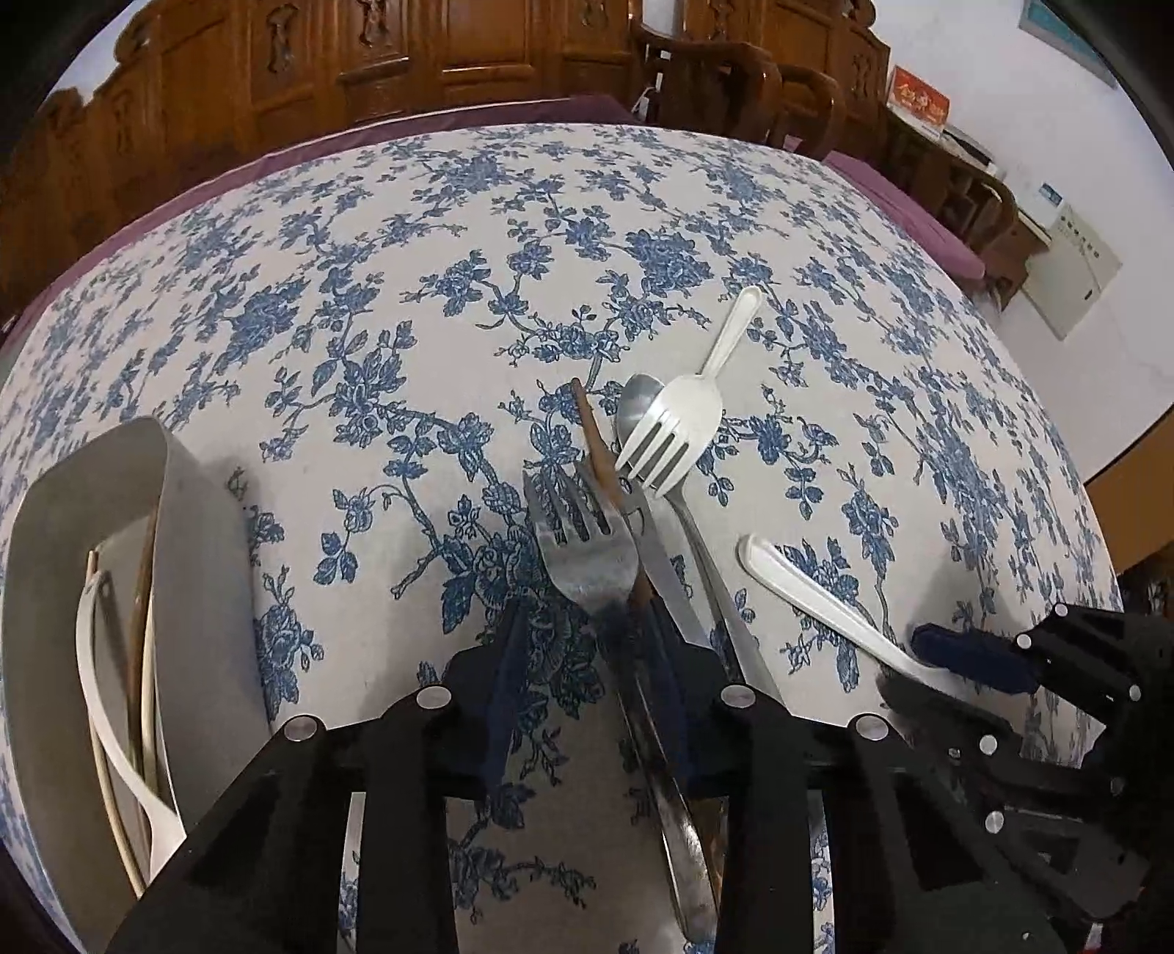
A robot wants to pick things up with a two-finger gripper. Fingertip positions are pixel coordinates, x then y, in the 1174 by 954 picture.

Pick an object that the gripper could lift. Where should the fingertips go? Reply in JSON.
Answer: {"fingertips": [[590, 408], [726, 477]]}

